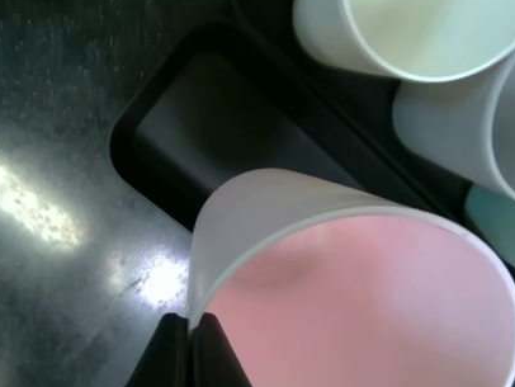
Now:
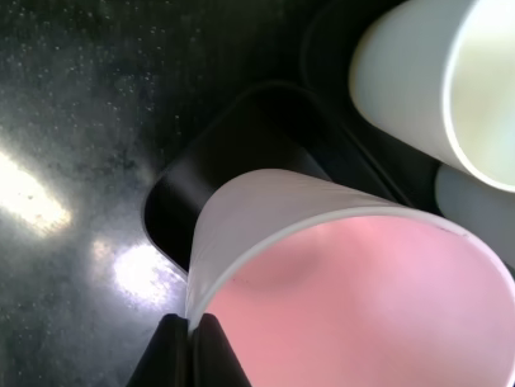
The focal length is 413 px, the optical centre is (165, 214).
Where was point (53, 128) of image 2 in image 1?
[33, 94]
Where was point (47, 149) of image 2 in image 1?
[29, 113]
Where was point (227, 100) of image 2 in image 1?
[187, 54]
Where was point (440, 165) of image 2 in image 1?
[398, 94]
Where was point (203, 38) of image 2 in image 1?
out of view
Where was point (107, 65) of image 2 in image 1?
[74, 32]
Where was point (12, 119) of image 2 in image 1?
out of view
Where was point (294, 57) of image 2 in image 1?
[244, 8]
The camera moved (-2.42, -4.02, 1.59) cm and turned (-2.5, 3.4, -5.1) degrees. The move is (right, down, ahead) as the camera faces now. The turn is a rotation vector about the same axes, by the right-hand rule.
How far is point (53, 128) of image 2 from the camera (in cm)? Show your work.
Match in image 1: (33, 94)
Lens distortion: small
Corrected for the turn = (33, 94) rotated by (2.5, -3.4, 5.1) degrees = (16, 59)
Parallax in y = 59 - 128 = -69 px
Pixels from centre = 59 - 214 = -155 px
Depth = (focal length × move down - pixels from centre × move ahead) / parallax = (413 × (-4.02) - (-155) × 1.59) / (-69) = (-1660.26 - (-246.45)) / (-69) = -1413.81 / (-69) = 20.5 cm
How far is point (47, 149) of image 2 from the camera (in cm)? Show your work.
Match in image 1: (29, 113)
Lens distortion: small
Corrected for the turn = (29, 113) rotated by (2.5, -3.4, 5.1) degrees = (10, 78)
Parallax in y = 78 - 149 = -71 px
Pixels from centre = 78 - 214 = -136 px
Depth = (focal length × move down - pixels from centre × move ahead) / parallax = (413 × (-4.02) - (-136) × 1.59) / (-71) = (-1660.26 - (-216.24)) / (-71) = -1444.02 / (-71) = 20.3 cm
